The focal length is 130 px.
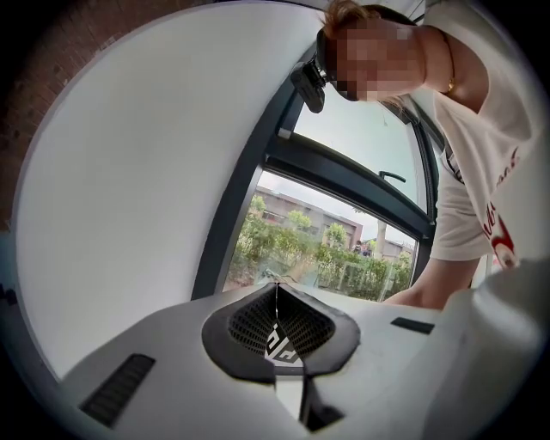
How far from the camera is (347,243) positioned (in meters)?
0.450

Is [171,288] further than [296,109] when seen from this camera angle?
No

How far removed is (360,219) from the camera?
45.8cm

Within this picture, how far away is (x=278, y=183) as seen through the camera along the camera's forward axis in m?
0.425

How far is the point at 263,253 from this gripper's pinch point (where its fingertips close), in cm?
31.6

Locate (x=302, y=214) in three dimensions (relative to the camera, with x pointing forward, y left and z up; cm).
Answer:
(44.1, -9.1, 0.9)

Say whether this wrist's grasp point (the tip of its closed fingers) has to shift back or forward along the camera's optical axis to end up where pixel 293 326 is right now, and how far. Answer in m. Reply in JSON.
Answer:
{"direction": "back", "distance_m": 0.029}

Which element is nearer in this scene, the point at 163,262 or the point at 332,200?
the point at 163,262

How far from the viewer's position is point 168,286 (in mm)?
189

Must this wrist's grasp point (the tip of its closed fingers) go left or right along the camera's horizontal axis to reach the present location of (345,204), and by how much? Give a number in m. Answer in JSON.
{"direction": "right", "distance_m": 0.252}

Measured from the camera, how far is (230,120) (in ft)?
0.778

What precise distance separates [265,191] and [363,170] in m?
0.322

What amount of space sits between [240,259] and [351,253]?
1.348 feet

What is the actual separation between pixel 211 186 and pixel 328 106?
61.7 centimetres

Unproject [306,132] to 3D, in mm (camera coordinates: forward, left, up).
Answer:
(418, -112, 307)

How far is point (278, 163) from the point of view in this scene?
376 millimetres

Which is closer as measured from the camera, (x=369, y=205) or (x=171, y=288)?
(x=171, y=288)

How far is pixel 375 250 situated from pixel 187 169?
676 millimetres

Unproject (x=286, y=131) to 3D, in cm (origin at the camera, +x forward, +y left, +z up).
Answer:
(31.3, -3.0, 23.0)

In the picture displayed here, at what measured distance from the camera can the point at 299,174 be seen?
0.382 meters

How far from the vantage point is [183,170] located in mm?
206

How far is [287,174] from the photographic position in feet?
1.281

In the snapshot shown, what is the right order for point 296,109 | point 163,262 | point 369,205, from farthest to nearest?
point 369,205 → point 296,109 → point 163,262

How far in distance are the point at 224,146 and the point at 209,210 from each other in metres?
0.132

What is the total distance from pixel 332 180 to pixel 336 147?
192 mm

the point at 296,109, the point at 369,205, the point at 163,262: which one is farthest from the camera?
the point at 369,205

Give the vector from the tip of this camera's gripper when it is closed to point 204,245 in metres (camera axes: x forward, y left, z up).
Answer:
(0.115, 0.142, 0.000)
